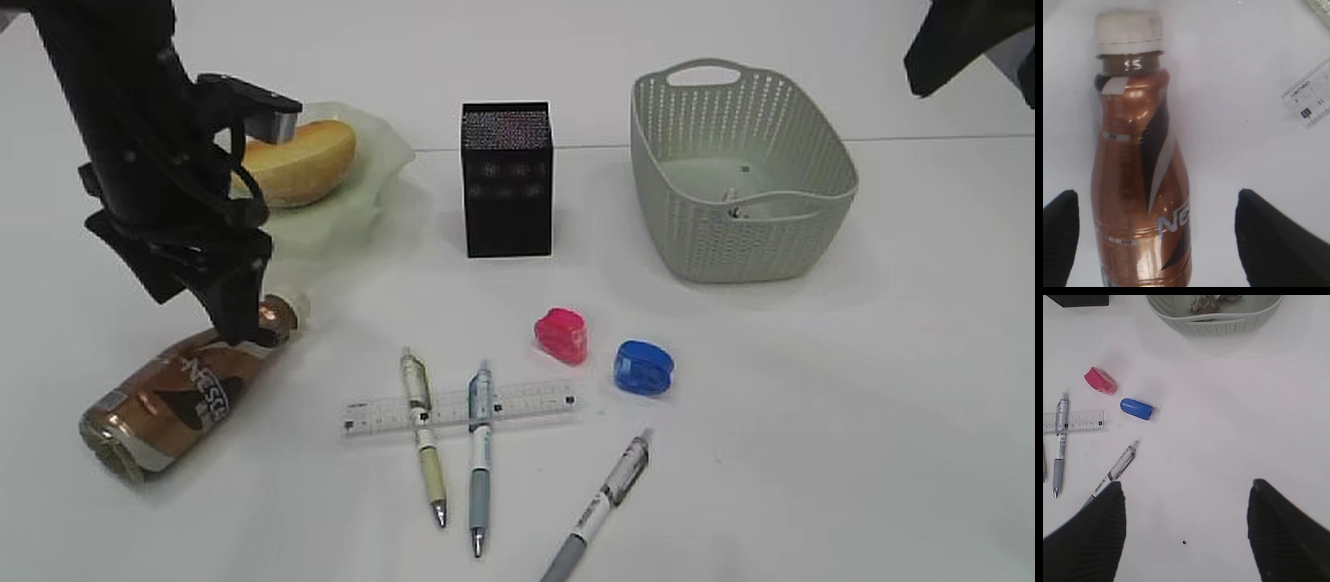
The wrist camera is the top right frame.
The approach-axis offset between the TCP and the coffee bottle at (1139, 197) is 2.1cm.
